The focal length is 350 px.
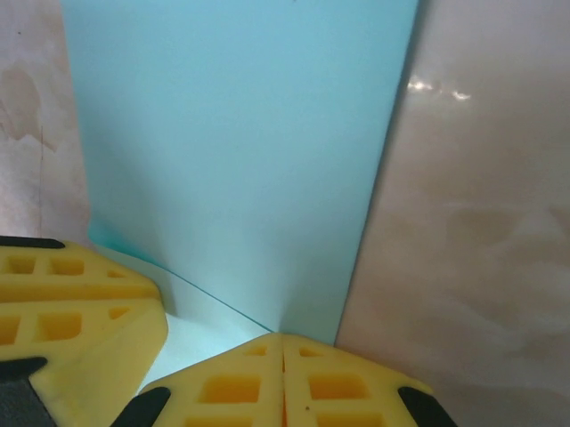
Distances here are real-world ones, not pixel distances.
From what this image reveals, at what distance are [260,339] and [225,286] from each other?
0.019 meters

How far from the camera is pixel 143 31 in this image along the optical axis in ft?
0.264

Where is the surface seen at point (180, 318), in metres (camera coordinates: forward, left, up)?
(0.114, 0.034, -0.033)

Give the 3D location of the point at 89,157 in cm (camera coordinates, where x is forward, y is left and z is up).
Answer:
(11.0, 6.2, 1.9)

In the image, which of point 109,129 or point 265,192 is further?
point 109,129

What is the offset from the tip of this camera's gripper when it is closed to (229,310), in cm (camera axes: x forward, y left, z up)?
(0.5, 1.6, 0.9)

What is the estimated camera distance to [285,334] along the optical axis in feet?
0.285

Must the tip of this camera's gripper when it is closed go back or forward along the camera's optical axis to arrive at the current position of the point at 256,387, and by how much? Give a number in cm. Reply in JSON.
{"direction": "back", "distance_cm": 2.3}

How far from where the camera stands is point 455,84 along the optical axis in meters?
0.052

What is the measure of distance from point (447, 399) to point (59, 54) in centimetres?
13.3

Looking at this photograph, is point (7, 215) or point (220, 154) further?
point (7, 215)

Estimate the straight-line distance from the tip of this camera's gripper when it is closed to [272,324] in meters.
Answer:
0.009

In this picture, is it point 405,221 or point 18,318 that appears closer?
point 405,221

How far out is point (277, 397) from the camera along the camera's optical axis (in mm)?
61

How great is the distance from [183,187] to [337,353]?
0.056 m

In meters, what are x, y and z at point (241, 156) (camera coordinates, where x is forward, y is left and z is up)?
(0.078, 0.010, 0.014)

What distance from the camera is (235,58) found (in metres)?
0.070

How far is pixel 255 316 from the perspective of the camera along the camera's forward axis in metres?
0.093

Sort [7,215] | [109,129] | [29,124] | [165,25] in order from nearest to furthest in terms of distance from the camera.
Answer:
1. [165,25]
2. [109,129]
3. [29,124]
4. [7,215]

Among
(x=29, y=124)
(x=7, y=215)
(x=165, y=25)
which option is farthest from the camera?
(x=7, y=215)

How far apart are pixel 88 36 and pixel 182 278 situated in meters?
0.071

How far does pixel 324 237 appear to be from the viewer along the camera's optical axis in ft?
0.240

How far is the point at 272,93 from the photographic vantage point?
69mm

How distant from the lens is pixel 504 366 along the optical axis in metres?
0.062

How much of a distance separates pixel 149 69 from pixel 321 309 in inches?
2.76

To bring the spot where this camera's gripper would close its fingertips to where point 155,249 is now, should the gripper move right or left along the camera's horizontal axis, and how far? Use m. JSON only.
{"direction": "left", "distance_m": 0.041}
